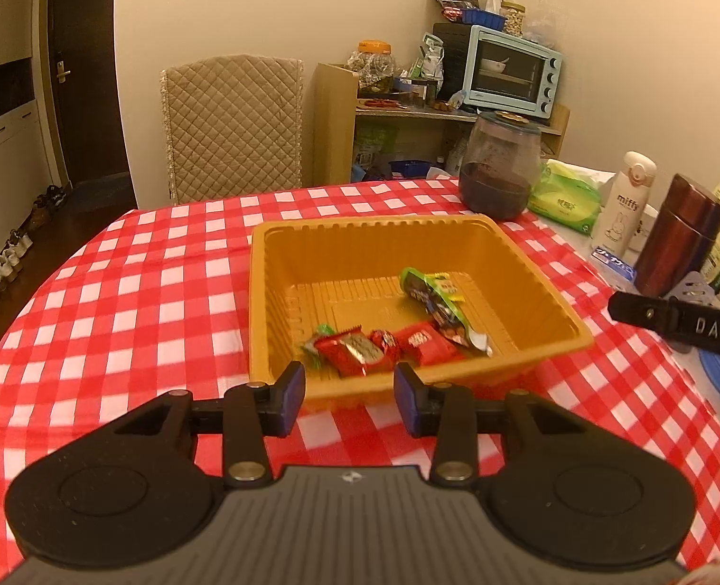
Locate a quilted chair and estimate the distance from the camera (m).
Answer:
[231,125], 0.923 m

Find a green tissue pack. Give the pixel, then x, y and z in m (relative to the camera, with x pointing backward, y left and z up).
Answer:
(566, 203), at (-0.550, -0.377, 0.158)

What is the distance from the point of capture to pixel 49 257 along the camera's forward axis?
1.525m

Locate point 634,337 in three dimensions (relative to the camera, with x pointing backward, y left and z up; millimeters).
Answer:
(-349, -350, -60)

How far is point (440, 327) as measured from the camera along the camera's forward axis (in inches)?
12.56

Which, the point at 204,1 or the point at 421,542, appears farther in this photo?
the point at 204,1

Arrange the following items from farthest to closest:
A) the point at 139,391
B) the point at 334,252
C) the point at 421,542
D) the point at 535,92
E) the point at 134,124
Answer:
the point at 535,92
the point at 134,124
the point at 334,252
the point at 139,391
the point at 421,542

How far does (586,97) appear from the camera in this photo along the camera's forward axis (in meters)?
0.973

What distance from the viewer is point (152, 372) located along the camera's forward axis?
26.6 centimetres

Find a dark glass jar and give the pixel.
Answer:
(497, 172)

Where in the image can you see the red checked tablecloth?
(137, 287)

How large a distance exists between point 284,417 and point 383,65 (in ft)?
3.886

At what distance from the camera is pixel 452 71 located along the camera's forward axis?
3.386 ft

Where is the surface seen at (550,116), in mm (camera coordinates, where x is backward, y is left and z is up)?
(-1158, -782, 708)

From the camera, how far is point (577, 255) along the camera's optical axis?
46.1 centimetres

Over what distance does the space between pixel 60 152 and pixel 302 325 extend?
10.253ft

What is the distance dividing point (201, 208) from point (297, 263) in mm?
235

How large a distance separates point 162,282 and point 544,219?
0.619 meters

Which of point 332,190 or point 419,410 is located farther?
point 332,190

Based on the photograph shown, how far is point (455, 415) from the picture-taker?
8.4 centimetres

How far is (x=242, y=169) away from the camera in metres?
1.011

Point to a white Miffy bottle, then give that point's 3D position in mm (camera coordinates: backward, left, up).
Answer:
(621, 205), at (-435, -414, 133)

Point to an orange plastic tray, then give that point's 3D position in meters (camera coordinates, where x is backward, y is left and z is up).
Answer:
(541, 287), at (-0.311, -0.175, 0.004)
